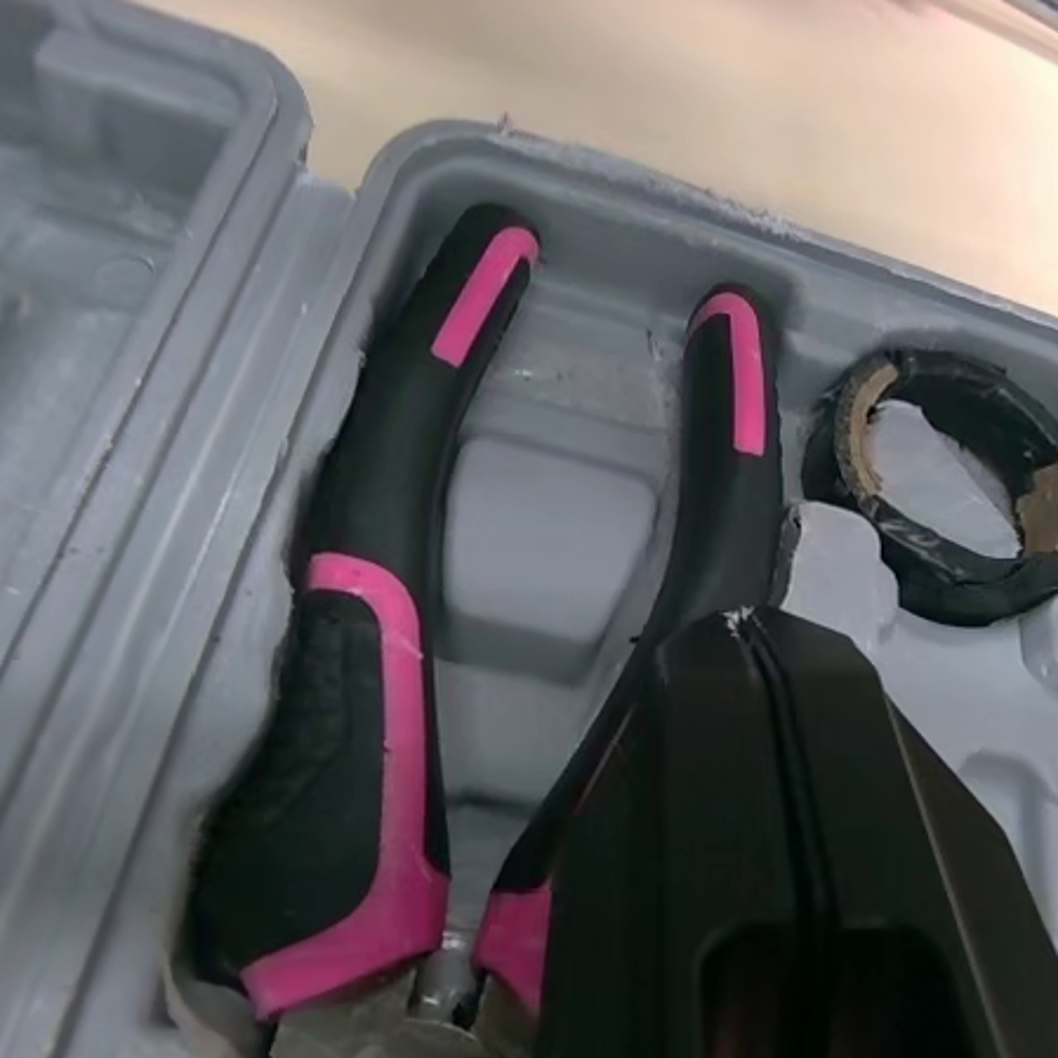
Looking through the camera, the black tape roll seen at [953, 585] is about 5 in away.
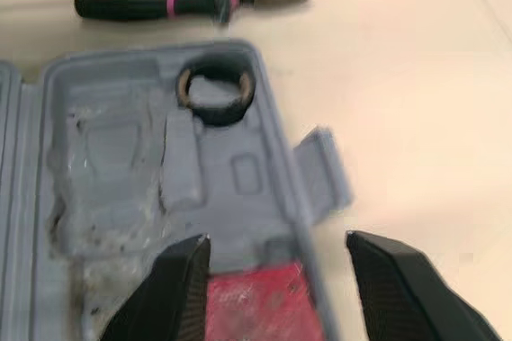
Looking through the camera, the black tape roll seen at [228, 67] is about 8 in away.
